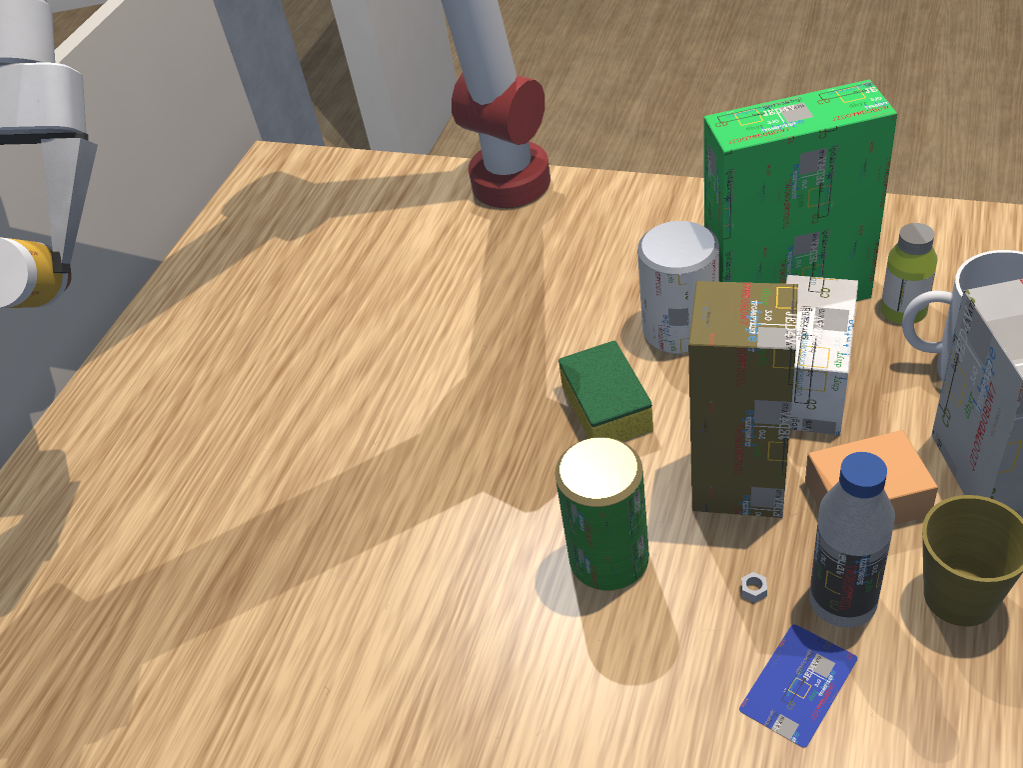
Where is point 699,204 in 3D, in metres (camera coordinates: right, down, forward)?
(0.208, -0.198, 1.210)

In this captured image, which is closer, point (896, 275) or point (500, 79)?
point (896, 275)

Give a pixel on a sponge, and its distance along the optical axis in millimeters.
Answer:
(606, 393), 984 millimeters

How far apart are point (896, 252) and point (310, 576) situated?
602 mm

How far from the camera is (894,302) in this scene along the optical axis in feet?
3.39

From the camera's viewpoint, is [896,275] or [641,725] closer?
[641,725]

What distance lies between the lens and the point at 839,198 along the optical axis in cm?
97.8

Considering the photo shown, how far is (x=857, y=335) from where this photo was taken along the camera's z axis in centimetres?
104.5

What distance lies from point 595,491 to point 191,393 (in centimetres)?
49.8

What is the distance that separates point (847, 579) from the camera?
0.79m

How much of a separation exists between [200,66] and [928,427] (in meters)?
0.90

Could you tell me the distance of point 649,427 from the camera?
991 millimetres

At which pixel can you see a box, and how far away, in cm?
(800, 185), 95.9 cm

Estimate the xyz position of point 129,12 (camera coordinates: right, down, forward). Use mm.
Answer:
(-403, -392, 1158)

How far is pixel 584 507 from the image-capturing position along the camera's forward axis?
31.78 inches

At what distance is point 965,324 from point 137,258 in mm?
863

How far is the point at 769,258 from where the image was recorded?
3.325 feet

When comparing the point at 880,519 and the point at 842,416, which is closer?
the point at 880,519

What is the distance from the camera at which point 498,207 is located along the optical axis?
1.25m
